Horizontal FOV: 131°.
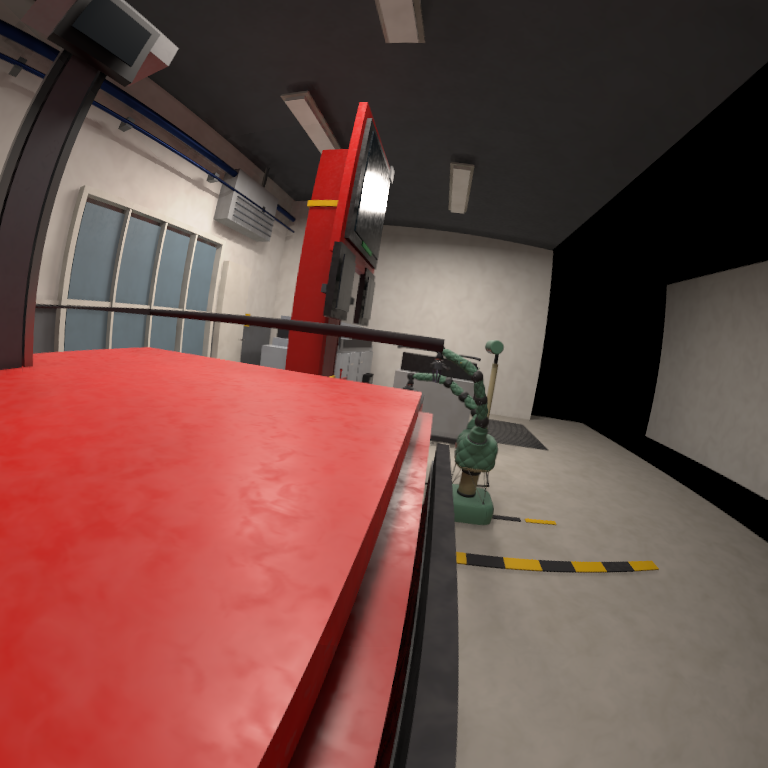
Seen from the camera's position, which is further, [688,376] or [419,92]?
[688,376]

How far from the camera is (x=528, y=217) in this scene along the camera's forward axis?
590.5cm

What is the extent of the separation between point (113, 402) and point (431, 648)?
2.058ft

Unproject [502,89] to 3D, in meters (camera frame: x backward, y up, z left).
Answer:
(-2.497, 3.220, -1.296)

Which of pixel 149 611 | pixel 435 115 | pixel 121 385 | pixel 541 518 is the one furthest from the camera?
pixel 435 115

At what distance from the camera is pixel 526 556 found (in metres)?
2.19

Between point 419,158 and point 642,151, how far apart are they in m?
3.37

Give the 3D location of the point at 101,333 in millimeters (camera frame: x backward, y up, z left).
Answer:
(-2866, 581, 3253)

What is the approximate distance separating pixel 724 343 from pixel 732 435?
6.806 feet

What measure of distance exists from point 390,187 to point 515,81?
3749 millimetres

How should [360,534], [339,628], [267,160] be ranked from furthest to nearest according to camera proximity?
[267,160]
[360,534]
[339,628]

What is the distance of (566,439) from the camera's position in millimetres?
6251

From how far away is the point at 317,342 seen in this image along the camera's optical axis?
2.91 m

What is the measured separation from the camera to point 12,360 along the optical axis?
0.49 m

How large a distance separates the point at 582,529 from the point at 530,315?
20.287ft

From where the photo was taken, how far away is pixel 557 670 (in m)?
1.09

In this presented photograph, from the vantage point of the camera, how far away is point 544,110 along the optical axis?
264.2cm

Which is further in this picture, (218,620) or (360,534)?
(360,534)

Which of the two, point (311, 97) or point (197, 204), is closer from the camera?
point (311, 97)

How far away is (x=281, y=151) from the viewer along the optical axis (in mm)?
4541

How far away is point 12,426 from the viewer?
256 millimetres

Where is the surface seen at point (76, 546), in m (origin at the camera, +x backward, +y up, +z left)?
(-0.148, -0.117, 0.221)

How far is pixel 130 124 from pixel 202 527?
4.33 m
